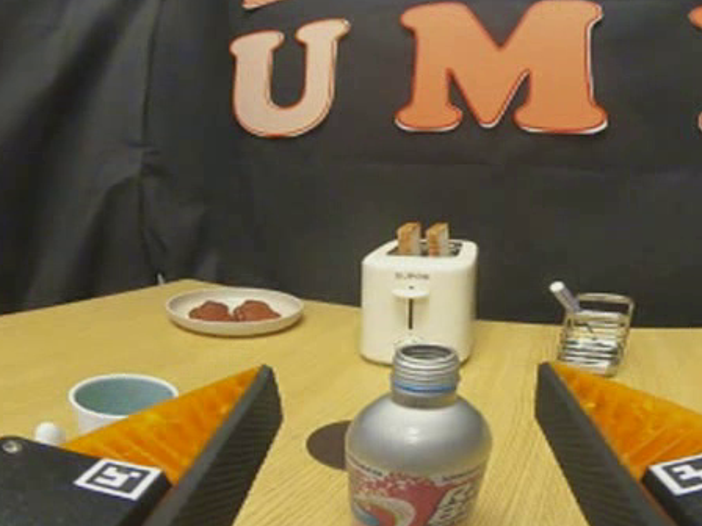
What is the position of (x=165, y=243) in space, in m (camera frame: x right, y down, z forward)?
(-0.402, -0.039, 1.061)

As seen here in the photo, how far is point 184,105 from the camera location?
40.19 inches

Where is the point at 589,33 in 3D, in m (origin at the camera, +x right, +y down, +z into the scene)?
(0.394, -0.428, 0.702)

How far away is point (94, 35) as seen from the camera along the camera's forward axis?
90.6 centimetres

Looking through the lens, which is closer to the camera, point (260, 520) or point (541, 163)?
point (260, 520)

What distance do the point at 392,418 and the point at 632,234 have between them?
0.689 meters

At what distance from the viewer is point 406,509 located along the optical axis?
244mm

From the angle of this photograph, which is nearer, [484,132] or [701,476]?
[701,476]

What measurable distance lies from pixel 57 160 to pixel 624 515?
3.627 ft

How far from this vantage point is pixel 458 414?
0.793 ft

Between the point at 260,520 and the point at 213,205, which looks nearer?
the point at 260,520

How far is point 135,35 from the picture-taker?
978 millimetres

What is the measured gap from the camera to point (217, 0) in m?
0.997

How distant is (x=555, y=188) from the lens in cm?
79.4

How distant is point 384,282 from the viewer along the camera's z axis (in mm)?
607

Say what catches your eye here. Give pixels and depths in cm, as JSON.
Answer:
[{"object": "bottle", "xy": [417, 459], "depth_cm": 23.2}, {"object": "cup", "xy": [119, 393], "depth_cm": 33.2}, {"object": "light wooden table", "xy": [3, 389], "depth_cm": 45.9}, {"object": "white toaster", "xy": [417, 299], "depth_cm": 60.0}, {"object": "dark round coaster", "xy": [326, 443], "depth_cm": 44.8}, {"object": "plate", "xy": [235, 320], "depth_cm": 79.1}]

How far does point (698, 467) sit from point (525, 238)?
0.803 meters

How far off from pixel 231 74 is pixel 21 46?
47.5 centimetres
